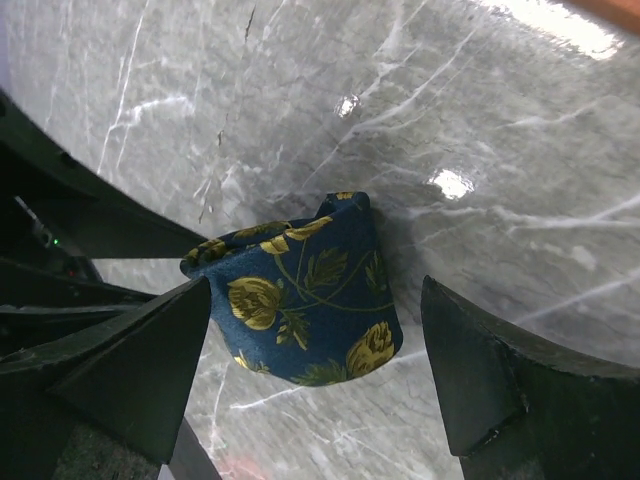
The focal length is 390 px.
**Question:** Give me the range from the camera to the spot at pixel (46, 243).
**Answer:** ~197 mm

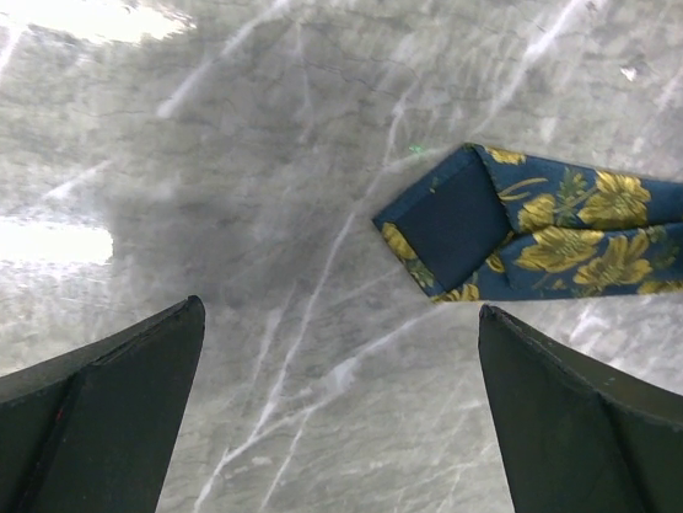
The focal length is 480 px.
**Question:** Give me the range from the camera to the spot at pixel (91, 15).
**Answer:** ~147 mm

